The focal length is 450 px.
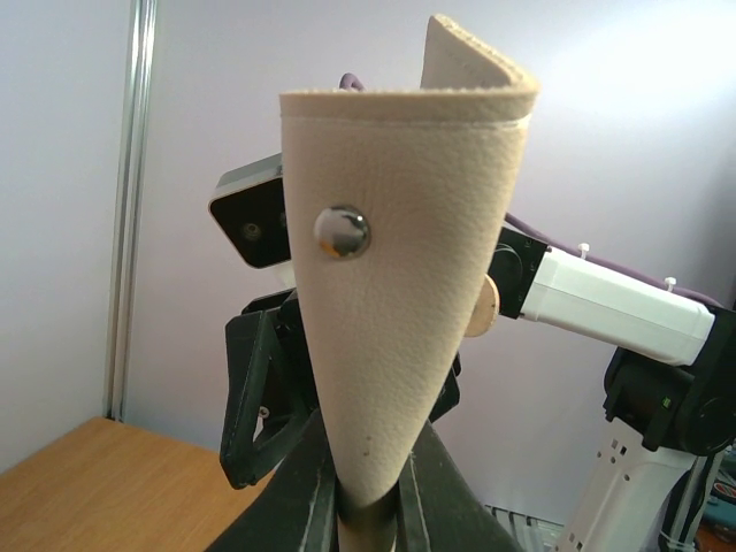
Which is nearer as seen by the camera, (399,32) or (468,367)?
(399,32)

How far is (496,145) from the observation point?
4.5cm

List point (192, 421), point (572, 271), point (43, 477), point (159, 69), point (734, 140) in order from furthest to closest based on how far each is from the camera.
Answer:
point (192, 421), point (159, 69), point (43, 477), point (734, 140), point (572, 271)

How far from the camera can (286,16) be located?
0.70m

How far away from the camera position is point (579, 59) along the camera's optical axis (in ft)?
2.10

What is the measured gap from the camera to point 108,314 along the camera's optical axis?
0.82 metres

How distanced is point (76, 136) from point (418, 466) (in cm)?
78.8

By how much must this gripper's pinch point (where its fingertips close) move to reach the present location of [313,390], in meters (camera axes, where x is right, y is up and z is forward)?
(-0.026, -0.026, 0.132)

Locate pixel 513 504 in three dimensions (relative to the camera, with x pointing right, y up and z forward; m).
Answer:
(0.260, -0.405, 0.780)

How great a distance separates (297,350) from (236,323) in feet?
0.11

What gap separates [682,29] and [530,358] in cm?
51.4

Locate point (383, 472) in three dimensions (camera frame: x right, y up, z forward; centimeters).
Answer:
(0.3, -2.8, 6.4)

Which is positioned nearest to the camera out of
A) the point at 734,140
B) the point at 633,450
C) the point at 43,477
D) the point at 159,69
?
the point at 633,450

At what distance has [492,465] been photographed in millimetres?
772

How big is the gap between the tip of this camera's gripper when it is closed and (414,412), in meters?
0.04

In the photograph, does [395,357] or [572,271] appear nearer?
[395,357]

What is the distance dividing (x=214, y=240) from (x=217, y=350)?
0.658ft

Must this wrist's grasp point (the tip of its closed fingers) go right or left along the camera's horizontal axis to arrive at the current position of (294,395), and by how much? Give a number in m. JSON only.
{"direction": "left", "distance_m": 0.034}

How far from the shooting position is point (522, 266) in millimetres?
306

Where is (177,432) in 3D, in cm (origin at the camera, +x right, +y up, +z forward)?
(-36.1, -31.0, 86.6)

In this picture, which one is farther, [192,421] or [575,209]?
[192,421]

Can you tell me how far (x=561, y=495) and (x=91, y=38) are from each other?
1045mm

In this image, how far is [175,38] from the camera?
734 mm

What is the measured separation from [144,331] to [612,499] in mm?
783

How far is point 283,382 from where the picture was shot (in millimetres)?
214

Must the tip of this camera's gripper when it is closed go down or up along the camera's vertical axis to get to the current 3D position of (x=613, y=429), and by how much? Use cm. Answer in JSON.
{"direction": "down", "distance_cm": 11.5}

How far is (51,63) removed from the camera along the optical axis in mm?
610
